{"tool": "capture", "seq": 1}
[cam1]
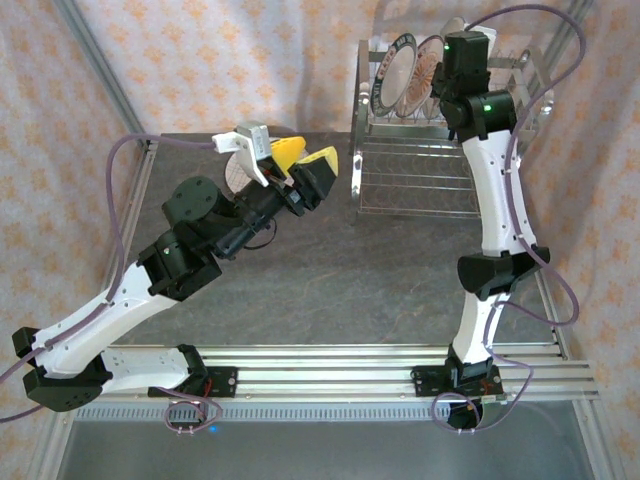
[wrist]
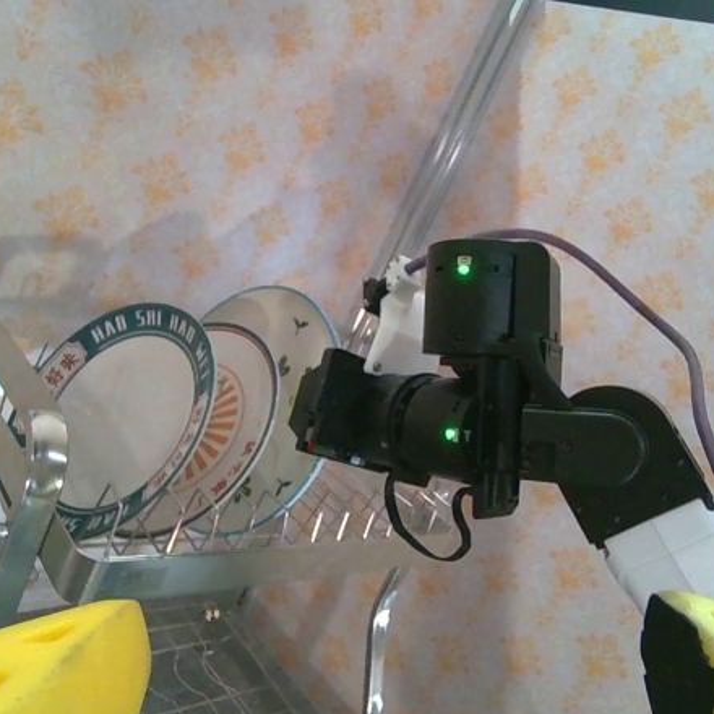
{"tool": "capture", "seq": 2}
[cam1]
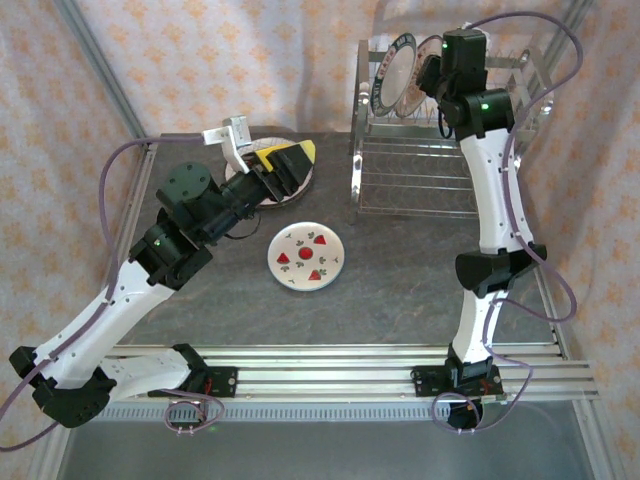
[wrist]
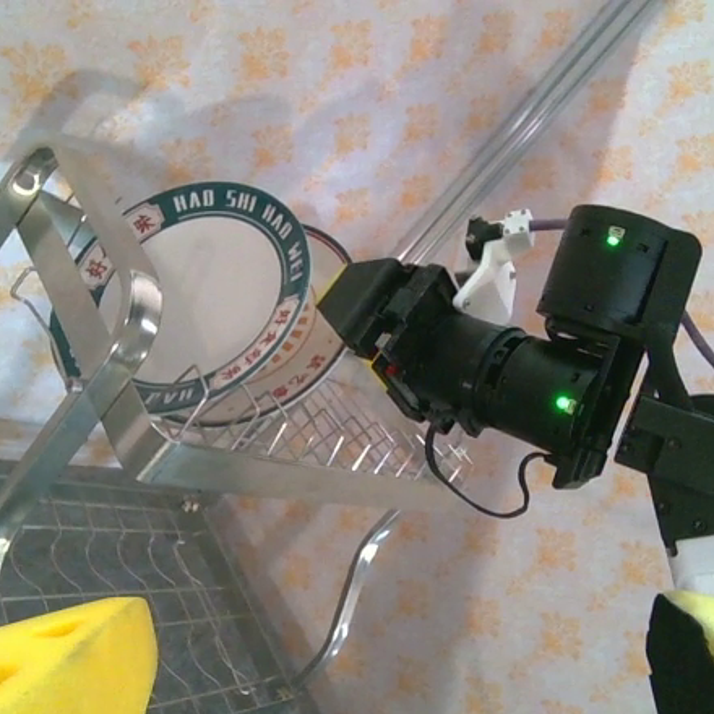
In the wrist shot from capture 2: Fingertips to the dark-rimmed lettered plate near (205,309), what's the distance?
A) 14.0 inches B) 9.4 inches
A
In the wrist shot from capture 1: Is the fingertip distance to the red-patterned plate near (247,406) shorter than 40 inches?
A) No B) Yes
B
